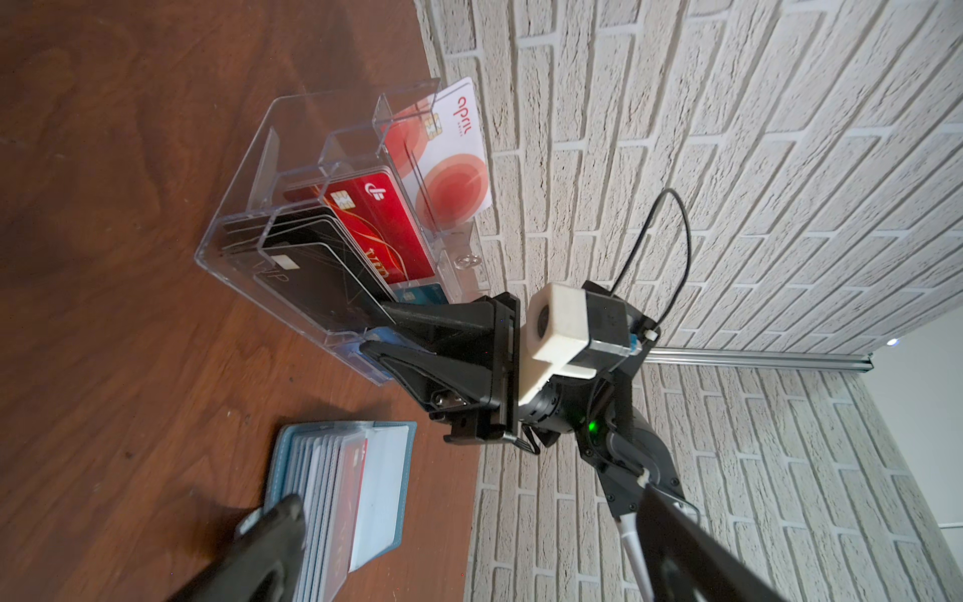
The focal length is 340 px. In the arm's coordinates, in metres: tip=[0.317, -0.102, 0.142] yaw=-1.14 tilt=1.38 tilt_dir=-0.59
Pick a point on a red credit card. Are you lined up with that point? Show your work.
Red credit card: pixel (366, 201)
Where the gripper would land if lowered straight down: (106, 473)
Error right in the picture ≈ 0.060 m
Error up in the picture ≈ 0.111 m
Picture right, in the arm's axes = (cos(yaw), sin(yaw)) = (cos(-1.14), sin(-1.14)) = (0.418, -0.909)
Picture up, in the arm's axes = (-sin(yaw), cos(yaw)) = (0.909, 0.418)
Move = error right × picture right + error up × picture up = 0.060 × (0.418, -0.909) + 0.111 × (0.909, 0.418) = (0.126, -0.008) m
New position = tip + move = (0.317, -0.102) + (0.126, -0.008) = (0.443, -0.110) m
Distance to move = √(0.126² + (-0.008)²) = 0.126 m
Lined up (within 0.02 m)? 0.126 ≥ 0.02, so no
